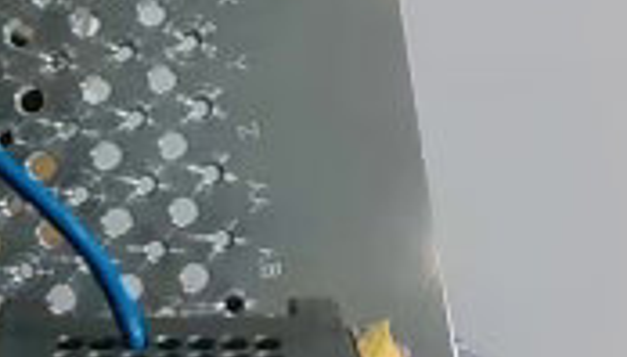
Which is the closer of the two, point <171, 88> or point <221, 337>? Reply in plain English.
point <221, 337>
What's the z-distance of point <621, 355> from the camera? Reply in plain English.
Approximately 35.4 centimetres.
Let me know the depth of point <174, 239>. Reply in plain English.
Somewhere near 31.7 centimetres.
